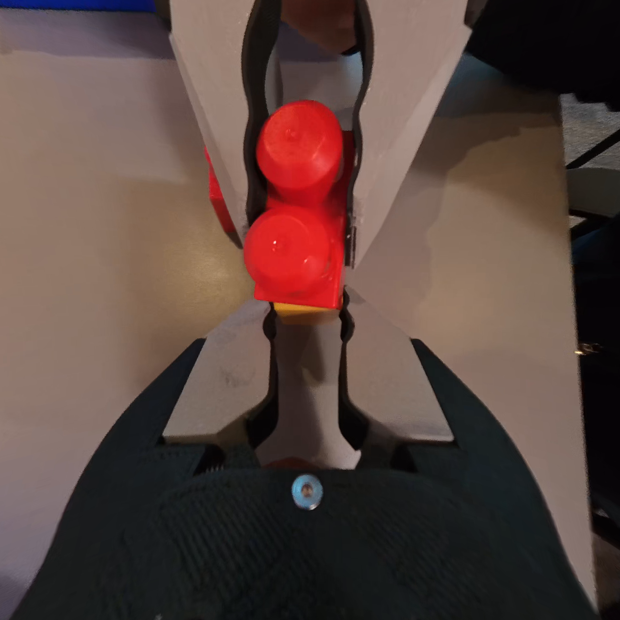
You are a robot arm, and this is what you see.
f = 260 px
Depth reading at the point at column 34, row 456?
about 0.140 meters

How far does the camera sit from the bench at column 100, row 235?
about 0.169 meters

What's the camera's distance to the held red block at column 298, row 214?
about 0.074 meters

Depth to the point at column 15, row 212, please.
about 0.166 meters

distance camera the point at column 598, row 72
about 0.207 meters

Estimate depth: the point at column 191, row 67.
about 0.071 meters

